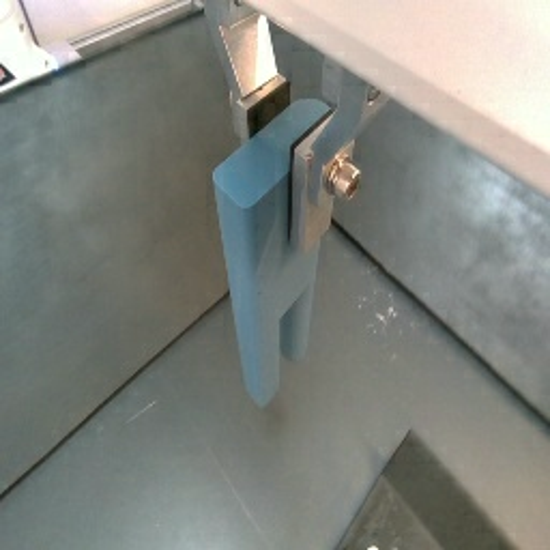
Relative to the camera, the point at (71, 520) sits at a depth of 10.8 inches.
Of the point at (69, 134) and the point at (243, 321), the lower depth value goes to the point at (243, 321).
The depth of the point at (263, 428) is 12.5 inches.
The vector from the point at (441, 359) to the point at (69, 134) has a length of 15.7 inches.
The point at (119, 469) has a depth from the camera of 11.6 inches.
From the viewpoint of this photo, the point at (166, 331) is 13.6 inches away.
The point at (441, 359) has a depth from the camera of 14.0 inches.
